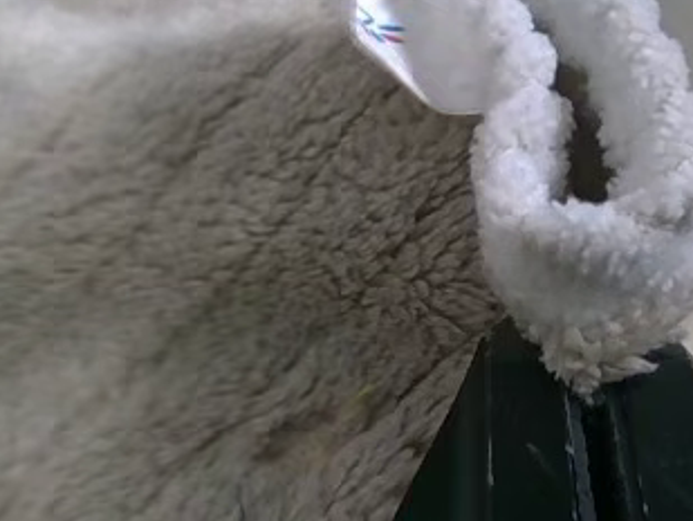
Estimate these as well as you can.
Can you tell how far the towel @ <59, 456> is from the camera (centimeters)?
about 10.0 cm
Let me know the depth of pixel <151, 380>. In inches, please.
about 4.1 in
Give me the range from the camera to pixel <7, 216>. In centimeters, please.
about 10.9 cm
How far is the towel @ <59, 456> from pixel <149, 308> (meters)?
about 0.018 m
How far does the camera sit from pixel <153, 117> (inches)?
about 4.4 in
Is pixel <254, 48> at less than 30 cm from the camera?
yep
